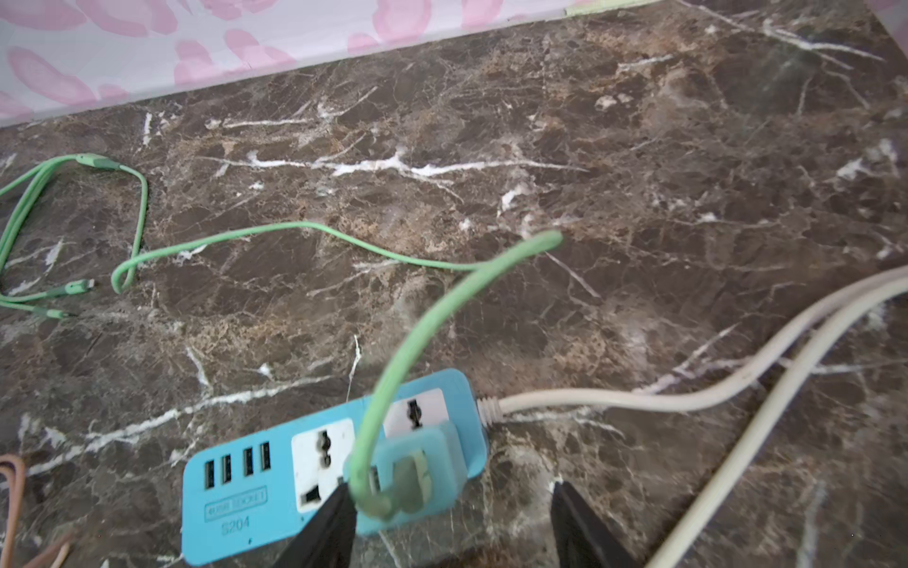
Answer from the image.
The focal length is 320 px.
| the blue power strip located at 241,492 distance from fingertips | 14 centimeters |
